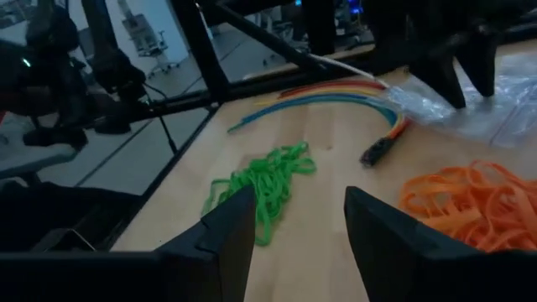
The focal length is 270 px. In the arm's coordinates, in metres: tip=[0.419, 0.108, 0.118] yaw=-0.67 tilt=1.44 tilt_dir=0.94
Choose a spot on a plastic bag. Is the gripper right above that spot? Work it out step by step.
Plastic bag: at (495, 121)
Where the gripper would land: below the image
Error right in the image: about 0.211 m
Error up in the image: about 0.185 m
Image right, in the arm's axes = (cos(yaw), sin(yaw)) = (cos(-0.67), sin(-0.67)) = (0.784, -0.621)
Image up, in the arm's axes = (-sin(yaw), cos(yaw)) = (0.621, 0.784)
Move = error right * image right + error up * image up = 0.211 * (0.784, -0.621) + 0.185 * (0.621, 0.784) = (0.280, 0.014) m
New position = tip + move = (0.419, 0.108) + (0.280, 0.014) = (0.699, 0.122) m
Length of the move = sqrt(0.280^2 + 0.014^2) = 0.280 m
Lined up (within 0.02 m)? 0.280 >= 0.02, so no
